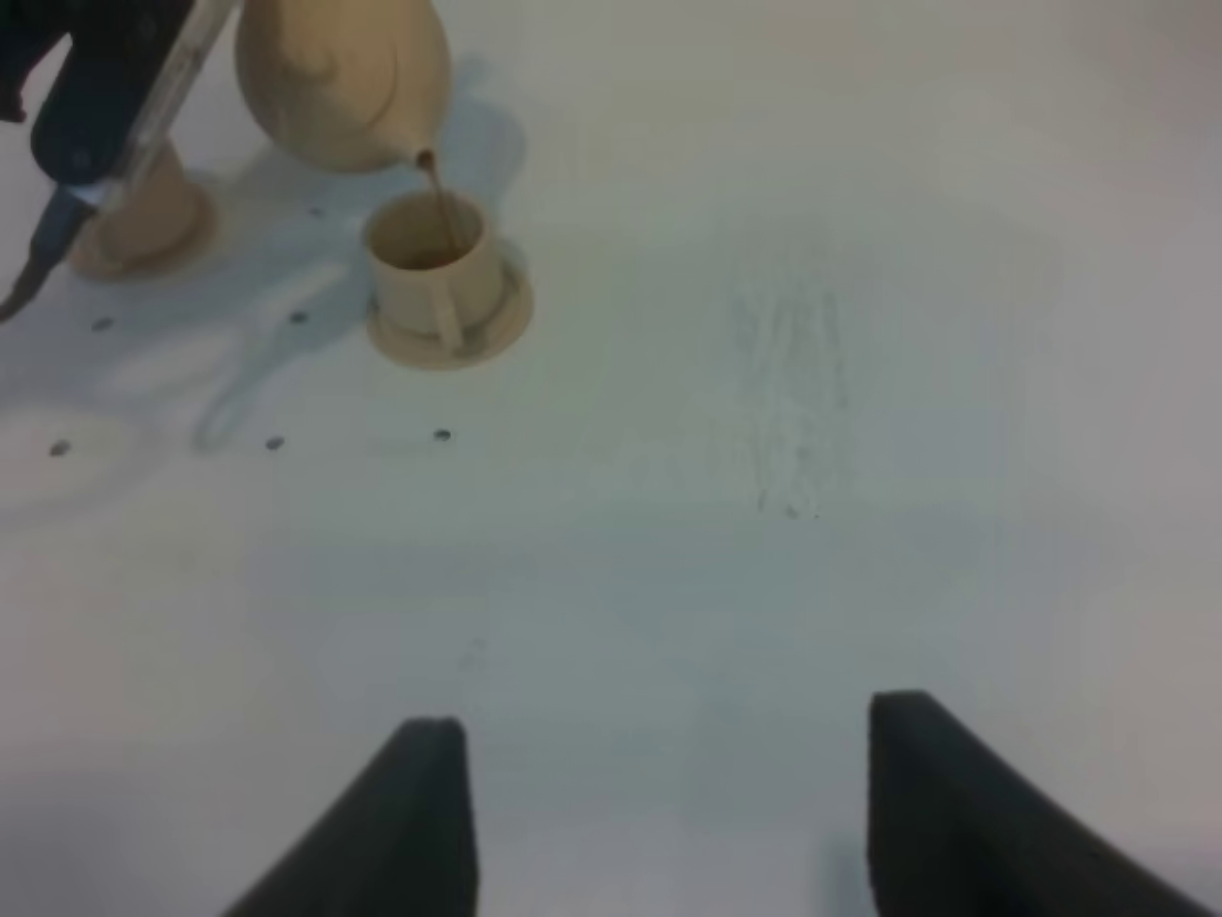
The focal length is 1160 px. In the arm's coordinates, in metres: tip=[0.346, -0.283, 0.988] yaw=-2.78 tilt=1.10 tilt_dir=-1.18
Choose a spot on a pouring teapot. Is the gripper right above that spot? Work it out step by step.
Pouring teapot: pixel (346, 79)
Spot straight below the gripper: below the picture
Gap right in the picture ~ -0.085 m
Gap up in the picture ~ 0.282 m
Picture right, in the arm's axes = (cos(yaw), sin(yaw)) = (cos(-2.78), sin(-2.78)) = (-0.935, -0.354)
Picture up, in the arm's axes = (-sin(yaw), cos(yaw)) = (0.354, -0.935)
Move = gap right * picture right + gap up * picture up = -0.085 * (-0.935, -0.354) + 0.282 * (0.354, -0.935) = (0.179, -0.234) m
Goal = tip + move = (0.346, -0.283) + (0.179, -0.234) = (0.525, -0.517) m
Distance to move = sqrt(0.179**2 + (-0.234)**2) = 0.295 m
Lined up (within 0.02 m)? 0.295 >= 0.02, so no
